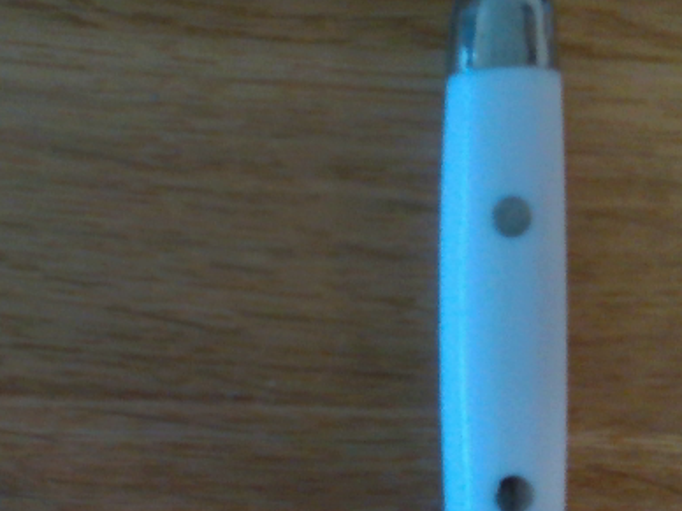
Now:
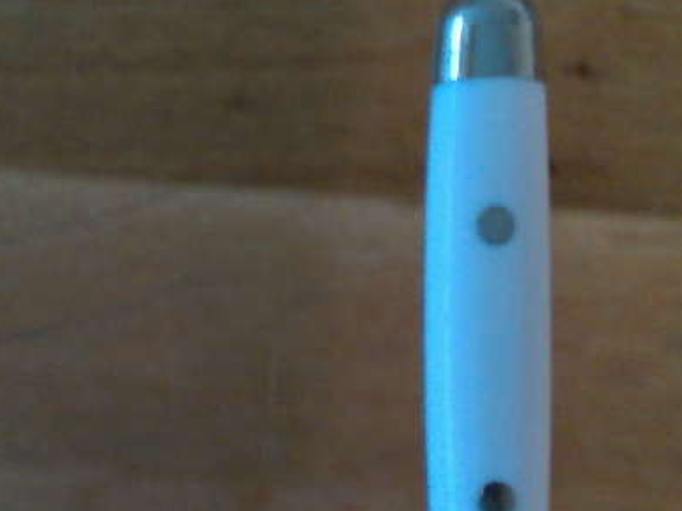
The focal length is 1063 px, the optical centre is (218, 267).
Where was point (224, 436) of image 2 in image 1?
out of view
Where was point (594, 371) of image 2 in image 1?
out of view
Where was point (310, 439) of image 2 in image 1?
out of view
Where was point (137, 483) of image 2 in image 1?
out of view
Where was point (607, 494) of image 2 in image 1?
out of view
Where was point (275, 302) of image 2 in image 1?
out of view
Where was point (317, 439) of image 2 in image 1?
out of view
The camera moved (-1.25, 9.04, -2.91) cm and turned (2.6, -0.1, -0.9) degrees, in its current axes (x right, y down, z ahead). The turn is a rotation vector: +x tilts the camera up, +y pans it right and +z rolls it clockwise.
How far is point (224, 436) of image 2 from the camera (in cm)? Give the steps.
Match in image 1: out of view, so can't triangulate
Depth ~ 17.3 cm
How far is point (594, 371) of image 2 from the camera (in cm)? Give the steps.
Match in image 1: out of view, so can't triangulate
Depth ~ 17.2 cm
